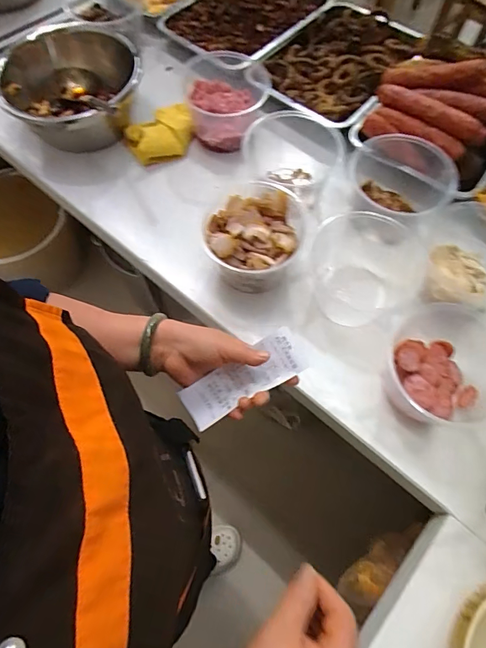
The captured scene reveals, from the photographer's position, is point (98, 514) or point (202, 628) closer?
point (98, 514)

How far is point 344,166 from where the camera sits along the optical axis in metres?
0.782

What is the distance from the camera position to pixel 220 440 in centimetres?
136.2

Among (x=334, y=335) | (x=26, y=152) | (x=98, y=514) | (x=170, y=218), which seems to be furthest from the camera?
(x=26, y=152)

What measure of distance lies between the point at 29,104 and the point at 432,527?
41.15 inches

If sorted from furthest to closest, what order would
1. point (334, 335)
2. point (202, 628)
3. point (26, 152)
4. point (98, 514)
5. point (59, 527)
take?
point (202, 628)
point (26, 152)
point (334, 335)
point (98, 514)
point (59, 527)

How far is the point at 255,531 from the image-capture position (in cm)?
124.5

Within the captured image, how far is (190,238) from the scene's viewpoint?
73.5cm

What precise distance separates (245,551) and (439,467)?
0.843 metres

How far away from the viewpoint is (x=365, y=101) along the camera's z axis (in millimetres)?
814

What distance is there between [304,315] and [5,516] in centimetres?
55.3

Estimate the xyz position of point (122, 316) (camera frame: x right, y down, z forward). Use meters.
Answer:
(-0.138, -0.009, 0.470)

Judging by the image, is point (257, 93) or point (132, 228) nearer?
point (132, 228)

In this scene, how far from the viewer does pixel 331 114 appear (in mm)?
802

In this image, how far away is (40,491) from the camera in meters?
0.208

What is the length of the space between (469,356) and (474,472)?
18.0cm

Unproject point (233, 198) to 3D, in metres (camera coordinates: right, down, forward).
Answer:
(-0.016, -0.202, 0.662)

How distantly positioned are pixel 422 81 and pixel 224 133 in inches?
15.05

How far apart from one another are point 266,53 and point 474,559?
99.5 centimetres

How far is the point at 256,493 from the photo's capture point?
128.9cm

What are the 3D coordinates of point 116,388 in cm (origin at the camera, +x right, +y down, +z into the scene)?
(-10.8, 5.5, 35.1)

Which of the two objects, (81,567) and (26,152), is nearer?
(81,567)

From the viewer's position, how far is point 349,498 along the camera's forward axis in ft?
3.953
